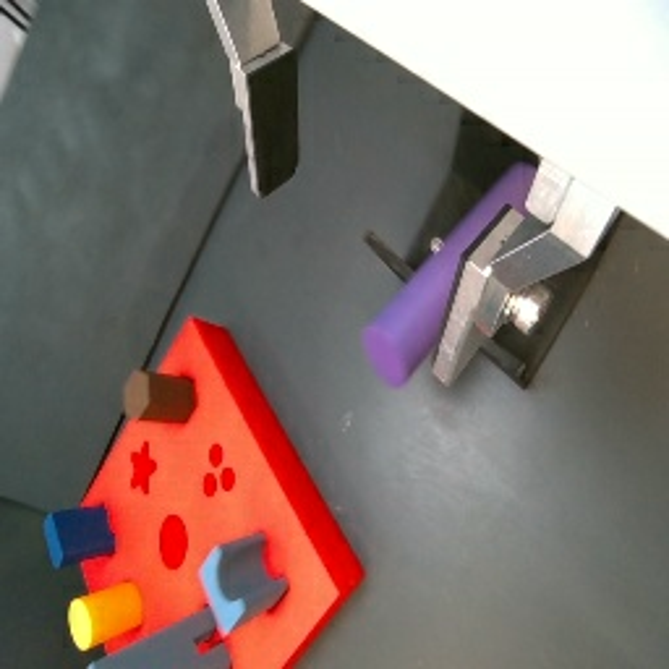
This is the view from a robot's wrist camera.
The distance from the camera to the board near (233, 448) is 34.5 centimeters.
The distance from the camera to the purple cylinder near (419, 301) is 22.9 centimeters.
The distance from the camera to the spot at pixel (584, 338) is 27.9 centimeters.
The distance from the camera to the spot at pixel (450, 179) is 33.0 centimeters.
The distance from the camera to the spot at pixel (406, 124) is 36.2 centimeters.
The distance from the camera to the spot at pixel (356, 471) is 34.4 centimeters.
